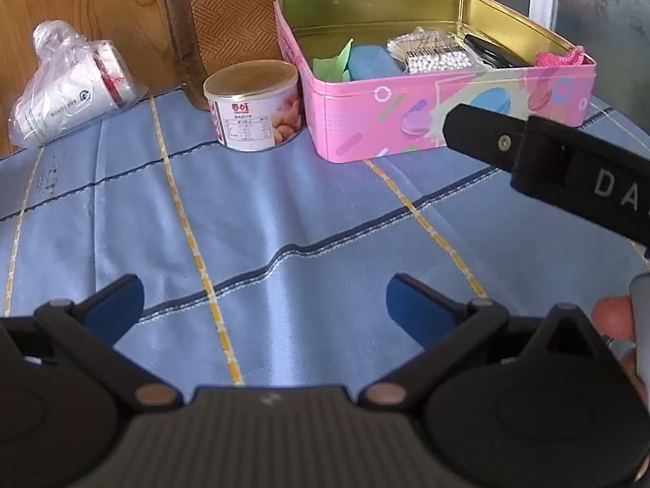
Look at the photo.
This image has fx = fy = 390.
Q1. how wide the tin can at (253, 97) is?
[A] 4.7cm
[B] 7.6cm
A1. B

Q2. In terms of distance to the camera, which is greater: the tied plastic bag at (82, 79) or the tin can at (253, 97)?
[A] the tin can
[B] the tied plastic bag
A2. B

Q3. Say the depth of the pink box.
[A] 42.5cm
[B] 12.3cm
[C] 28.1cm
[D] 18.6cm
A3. C

